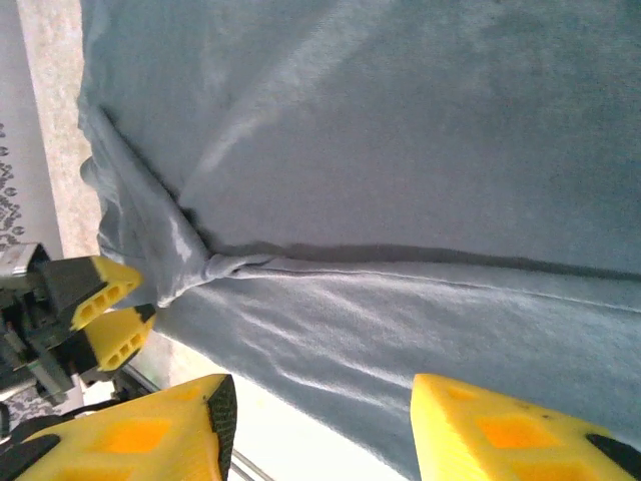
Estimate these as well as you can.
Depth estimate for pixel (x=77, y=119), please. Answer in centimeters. 45.5 cm
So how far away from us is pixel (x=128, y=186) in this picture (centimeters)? 37.9 cm
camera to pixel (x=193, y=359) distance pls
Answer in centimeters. 36.5 cm
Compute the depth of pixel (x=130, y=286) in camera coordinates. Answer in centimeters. 32.6 cm
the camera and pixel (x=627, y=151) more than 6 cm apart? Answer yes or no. Yes
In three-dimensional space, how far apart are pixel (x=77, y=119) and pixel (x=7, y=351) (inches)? 11.8 in
